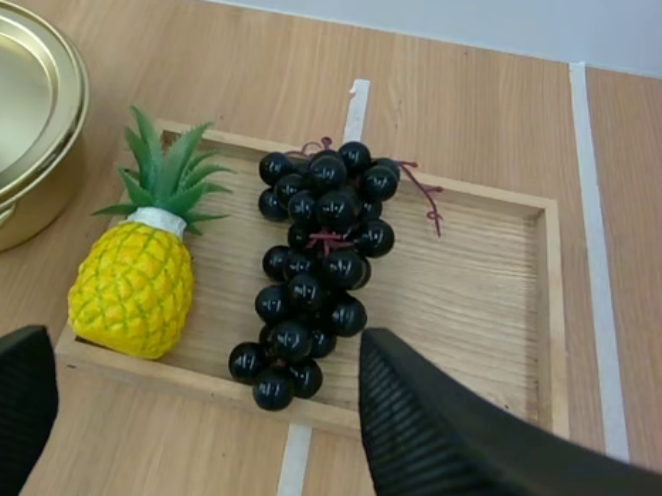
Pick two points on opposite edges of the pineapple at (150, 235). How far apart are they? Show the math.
True span: about 12.2 cm
Opposite edges: (113, 348), (185, 134)
Span in pixels = sqrt((185 - 113)^2 + (348 - 134)^2) = 226 px
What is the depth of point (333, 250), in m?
0.279
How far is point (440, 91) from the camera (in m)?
0.413
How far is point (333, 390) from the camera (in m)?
0.292
